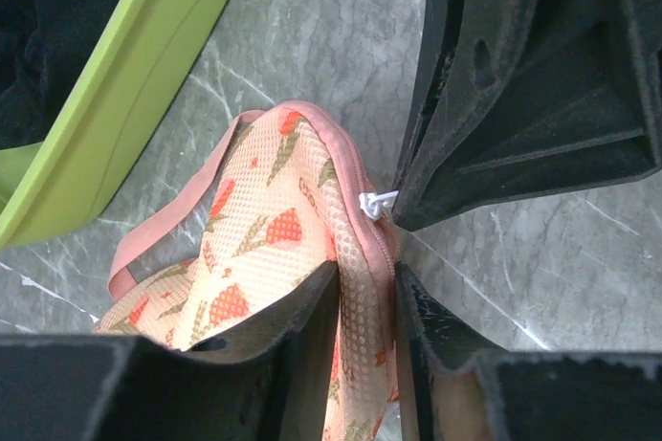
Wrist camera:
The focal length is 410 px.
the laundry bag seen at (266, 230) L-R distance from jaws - Left: 47 mm.
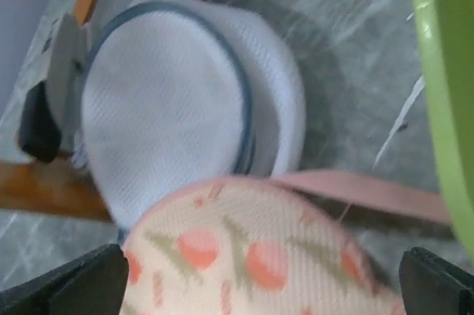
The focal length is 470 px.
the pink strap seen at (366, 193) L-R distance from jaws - Right: 50 mm.
